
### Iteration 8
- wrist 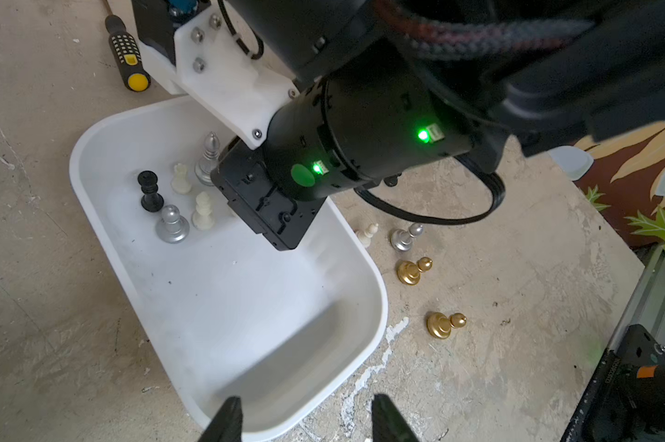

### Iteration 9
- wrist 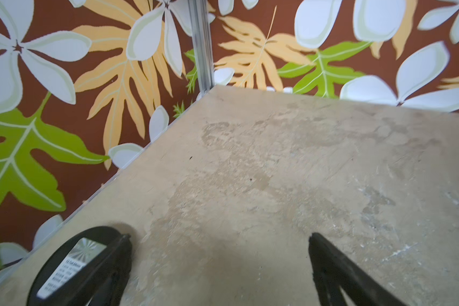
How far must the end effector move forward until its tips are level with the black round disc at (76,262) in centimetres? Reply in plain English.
I'd say 4.4 cm.
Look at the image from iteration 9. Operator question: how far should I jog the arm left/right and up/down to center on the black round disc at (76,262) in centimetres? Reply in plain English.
About 14.0 cm left and 8.9 cm down.
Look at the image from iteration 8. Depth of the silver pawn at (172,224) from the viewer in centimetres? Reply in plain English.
Estimated at 26.9 cm.
